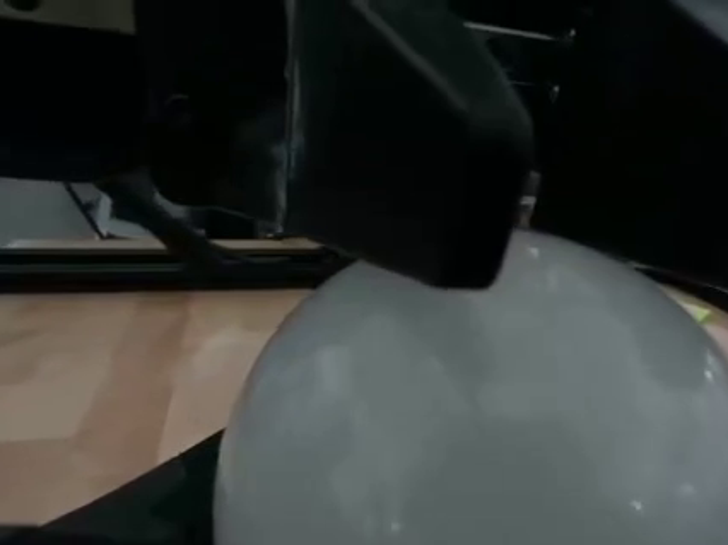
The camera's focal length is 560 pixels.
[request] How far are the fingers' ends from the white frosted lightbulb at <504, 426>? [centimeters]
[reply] Approx. 5.6 centimeters.
